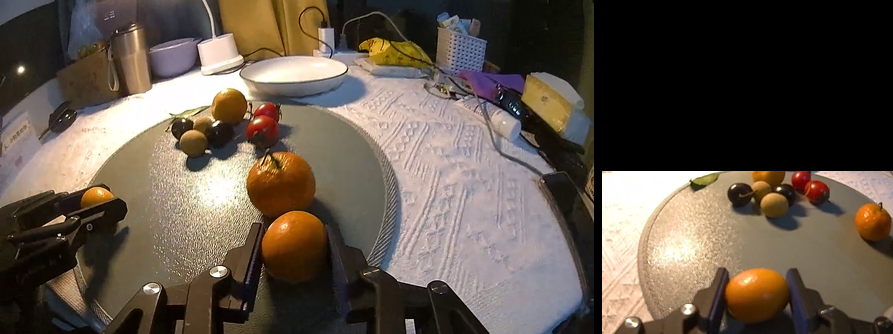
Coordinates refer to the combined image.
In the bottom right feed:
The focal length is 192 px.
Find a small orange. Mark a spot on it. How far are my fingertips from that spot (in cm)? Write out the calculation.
Where the fingertips would meet: pixel (755, 276), depth ≈ 13.1 cm
Small orange: pixel (757, 295), depth ≈ 9.1 cm
Ahead = object depth - fingertip depth = 9.1 - 13.1 = -4.0 cm
Right of the fingertips ≈ 0.1 cm
Down from the fingertips ≈ -0.1 cm
Distance = √(ahead² + right² + down²) = √((-4.0)² + 0.1² + (-0.1)²) = 4.0 cm
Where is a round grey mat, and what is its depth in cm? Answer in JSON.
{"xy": [682, 244], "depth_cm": 15.8}
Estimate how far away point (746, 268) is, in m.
0.145
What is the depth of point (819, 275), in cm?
14.6
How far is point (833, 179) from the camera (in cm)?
31.8
